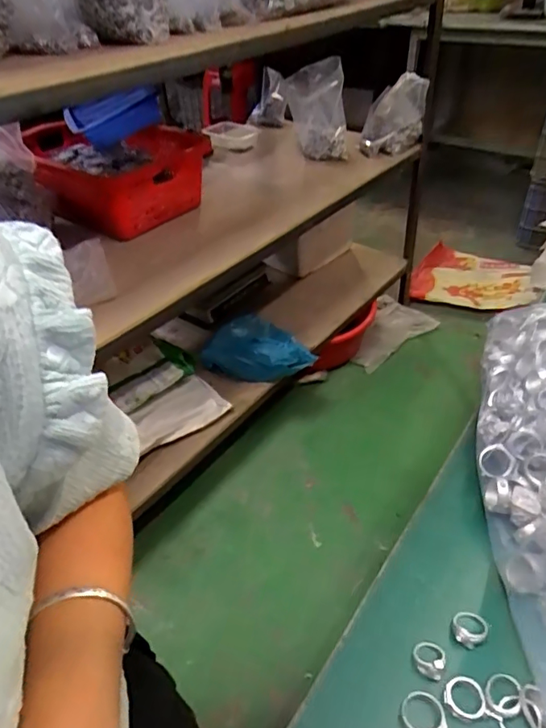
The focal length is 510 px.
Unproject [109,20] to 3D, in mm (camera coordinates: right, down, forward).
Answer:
(-264, -554, 818)

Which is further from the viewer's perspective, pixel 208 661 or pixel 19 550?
pixel 208 661

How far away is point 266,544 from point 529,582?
0.877m

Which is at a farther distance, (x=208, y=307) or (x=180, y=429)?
(x=208, y=307)

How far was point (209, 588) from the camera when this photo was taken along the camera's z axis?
109.3 centimetres

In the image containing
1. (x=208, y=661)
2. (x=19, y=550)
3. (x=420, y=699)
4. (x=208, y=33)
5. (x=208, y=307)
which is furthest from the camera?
(x=208, y=307)

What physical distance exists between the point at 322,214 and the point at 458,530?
84.8 cm

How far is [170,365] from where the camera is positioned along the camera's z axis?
3.956ft

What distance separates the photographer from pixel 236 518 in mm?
1196

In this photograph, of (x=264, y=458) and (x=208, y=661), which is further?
(x=264, y=458)

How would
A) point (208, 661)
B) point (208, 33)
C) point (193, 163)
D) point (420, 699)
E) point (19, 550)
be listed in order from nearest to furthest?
1. point (19, 550)
2. point (420, 699)
3. point (208, 33)
4. point (208, 661)
5. point (193, 163)

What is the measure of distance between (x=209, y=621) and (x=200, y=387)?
51.9cm

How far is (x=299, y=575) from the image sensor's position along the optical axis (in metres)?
1.118

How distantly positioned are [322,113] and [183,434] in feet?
3.205

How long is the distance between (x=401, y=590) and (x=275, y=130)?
5.428ft

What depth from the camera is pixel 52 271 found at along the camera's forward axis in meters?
0.247

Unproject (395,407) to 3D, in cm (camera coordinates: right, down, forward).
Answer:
(35.2, 12.4, 146.5)

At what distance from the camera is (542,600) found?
13.27 inches

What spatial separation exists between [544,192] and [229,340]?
4.035 ft

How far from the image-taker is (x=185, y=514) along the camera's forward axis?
1.178m

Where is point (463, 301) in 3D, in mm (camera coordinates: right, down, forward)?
(647, -212, 1725)

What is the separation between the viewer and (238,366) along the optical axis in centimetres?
127.7

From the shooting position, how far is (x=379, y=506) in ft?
4.093
